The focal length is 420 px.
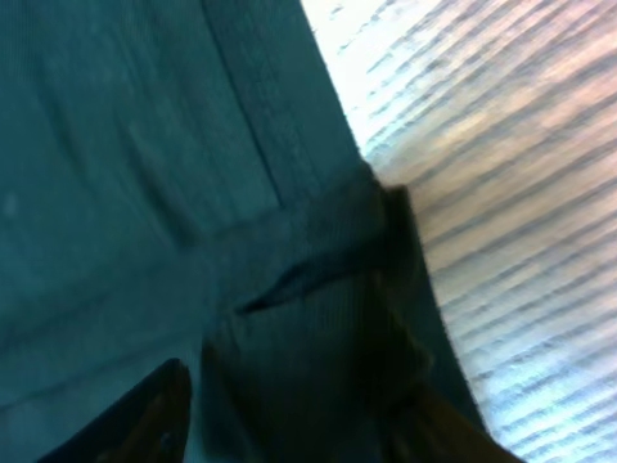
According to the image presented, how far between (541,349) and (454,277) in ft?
0.10

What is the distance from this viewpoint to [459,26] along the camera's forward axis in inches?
4.37

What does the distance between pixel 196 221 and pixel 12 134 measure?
7.3 centimetres

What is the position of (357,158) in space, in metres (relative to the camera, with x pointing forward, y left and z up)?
(0.118, -0.014, 0.020)

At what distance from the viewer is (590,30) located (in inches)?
4.20

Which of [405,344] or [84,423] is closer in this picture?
[405,344]

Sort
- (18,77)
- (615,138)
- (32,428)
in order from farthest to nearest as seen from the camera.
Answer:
(32,428) → (18,77) → (615,138)

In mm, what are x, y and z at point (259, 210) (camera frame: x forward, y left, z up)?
(125, 15, 6)

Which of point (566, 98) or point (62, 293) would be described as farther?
point (62, 293)

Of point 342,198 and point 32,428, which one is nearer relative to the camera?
point 342,198

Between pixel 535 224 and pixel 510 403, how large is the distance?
52 millimetres

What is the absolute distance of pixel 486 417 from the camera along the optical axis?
12.4 centimetres

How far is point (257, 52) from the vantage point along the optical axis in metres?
0.12

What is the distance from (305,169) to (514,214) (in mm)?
58

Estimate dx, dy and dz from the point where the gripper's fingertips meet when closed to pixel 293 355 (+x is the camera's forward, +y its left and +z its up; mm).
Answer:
(32, -2, -3)

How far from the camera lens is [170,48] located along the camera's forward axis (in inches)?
4.77

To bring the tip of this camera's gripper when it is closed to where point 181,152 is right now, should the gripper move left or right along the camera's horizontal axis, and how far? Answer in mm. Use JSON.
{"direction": "left", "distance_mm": 32}

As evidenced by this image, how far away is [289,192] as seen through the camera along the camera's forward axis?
0.400 feet

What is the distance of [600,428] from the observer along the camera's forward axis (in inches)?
4.71

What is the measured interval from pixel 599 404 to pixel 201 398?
0.12 meters

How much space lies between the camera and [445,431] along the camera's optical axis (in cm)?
6.2

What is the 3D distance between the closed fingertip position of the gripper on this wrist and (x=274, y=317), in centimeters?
3.3

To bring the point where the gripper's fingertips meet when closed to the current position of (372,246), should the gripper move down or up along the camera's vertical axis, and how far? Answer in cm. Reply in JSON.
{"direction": "up", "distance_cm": 3.0}

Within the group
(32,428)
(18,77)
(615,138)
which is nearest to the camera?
(615,138)

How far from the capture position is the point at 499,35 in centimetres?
11.0

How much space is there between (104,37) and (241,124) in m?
0.05

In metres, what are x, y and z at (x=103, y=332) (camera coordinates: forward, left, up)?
(0.141, 0.072, -0.035)
